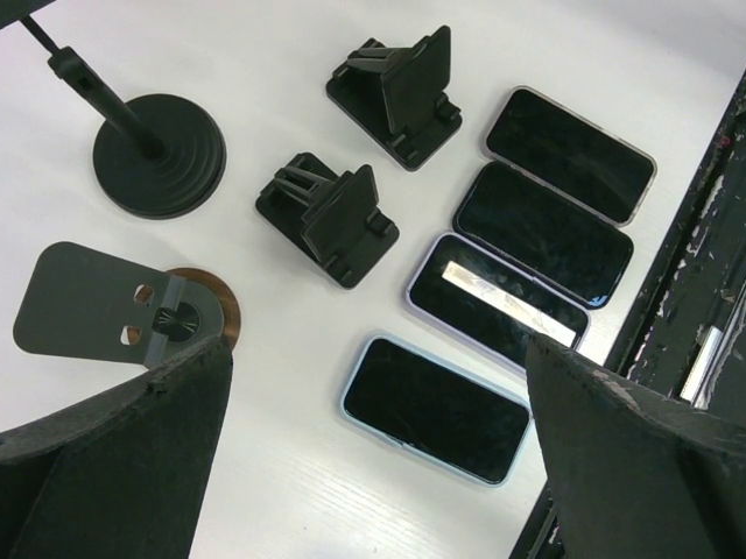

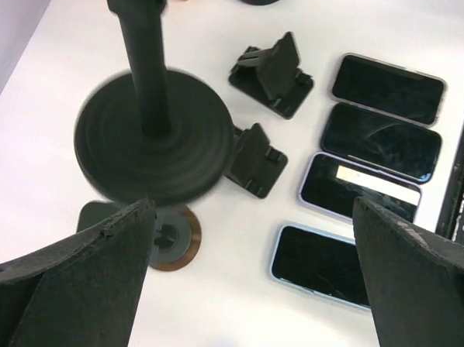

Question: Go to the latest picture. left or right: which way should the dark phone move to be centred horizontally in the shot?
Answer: Left.

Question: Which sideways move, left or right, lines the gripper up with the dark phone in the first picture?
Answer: Right.

